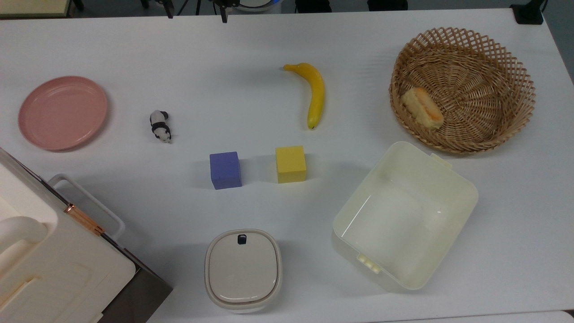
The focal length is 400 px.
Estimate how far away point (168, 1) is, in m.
0.651
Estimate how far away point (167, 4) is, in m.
0.649
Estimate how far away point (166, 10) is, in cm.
66.2
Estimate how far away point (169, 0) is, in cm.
65.7
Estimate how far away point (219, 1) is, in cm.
62.7
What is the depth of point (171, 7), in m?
0.671
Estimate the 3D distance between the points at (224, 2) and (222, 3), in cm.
0.5
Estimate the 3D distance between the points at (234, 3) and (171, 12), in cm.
12.0
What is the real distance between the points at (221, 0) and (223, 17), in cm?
4.0
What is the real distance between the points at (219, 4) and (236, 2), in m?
0.030
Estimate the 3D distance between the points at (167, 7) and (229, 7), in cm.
10.1
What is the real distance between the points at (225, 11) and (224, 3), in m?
0.025
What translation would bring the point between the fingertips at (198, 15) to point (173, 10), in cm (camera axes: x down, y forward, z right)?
-0.9, -0.2, -4.2
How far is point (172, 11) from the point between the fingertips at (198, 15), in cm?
4.3
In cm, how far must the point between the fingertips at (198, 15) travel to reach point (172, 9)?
4.3
